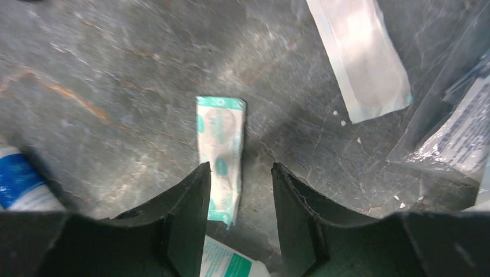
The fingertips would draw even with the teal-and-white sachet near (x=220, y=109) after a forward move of 1.2in.
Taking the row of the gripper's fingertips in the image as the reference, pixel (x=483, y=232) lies below it.
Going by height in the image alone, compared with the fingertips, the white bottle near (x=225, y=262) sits lower.
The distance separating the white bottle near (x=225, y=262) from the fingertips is 2.5in.
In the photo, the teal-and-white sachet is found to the left of the gripper.
